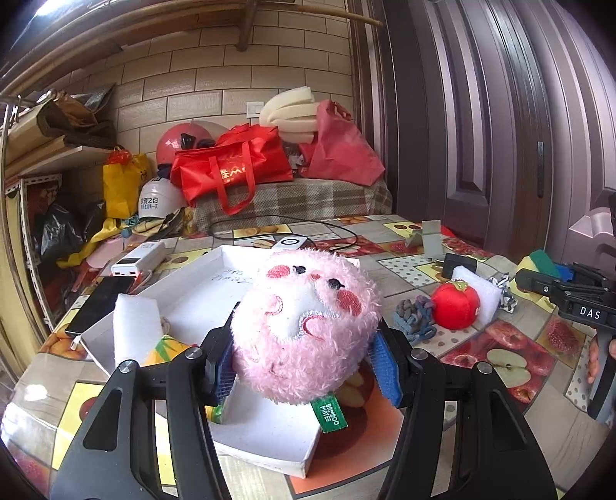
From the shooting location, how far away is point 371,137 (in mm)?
929

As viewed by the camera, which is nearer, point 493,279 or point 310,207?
point 493,279

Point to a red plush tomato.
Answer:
[456,306]

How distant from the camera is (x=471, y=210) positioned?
706mm

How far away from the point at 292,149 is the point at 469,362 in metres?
0.93

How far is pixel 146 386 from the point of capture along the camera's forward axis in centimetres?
5.8

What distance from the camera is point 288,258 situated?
10.2 cm

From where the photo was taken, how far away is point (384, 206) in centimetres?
85.9

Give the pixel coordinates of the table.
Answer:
(501, 346)

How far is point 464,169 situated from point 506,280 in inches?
24.79

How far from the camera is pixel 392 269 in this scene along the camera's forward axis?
1.347 ft

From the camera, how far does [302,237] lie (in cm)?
54.7

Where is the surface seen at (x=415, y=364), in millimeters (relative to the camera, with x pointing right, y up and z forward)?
(38, -39, 69)

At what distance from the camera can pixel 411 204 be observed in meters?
0.90

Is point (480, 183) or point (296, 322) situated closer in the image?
point (296, 322)

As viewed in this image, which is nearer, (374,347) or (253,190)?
(374,347)

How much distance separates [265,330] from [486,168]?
887 millimetres

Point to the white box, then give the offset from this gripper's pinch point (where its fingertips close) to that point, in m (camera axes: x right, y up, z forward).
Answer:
(266,435), offset (-0.028, -0.099, 0.003)

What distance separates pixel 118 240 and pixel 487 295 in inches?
39.26

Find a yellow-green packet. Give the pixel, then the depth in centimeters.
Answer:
[169,346], 15.9 centimeters

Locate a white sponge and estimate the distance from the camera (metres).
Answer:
(483,294), 0.236 metres

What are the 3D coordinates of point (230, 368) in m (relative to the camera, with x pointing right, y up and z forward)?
(-0.028, -0.043, 0.078)

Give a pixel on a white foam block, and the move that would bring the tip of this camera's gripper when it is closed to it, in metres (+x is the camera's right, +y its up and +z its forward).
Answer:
(135, 327), offset (-0.163, -0.038, 0.047)
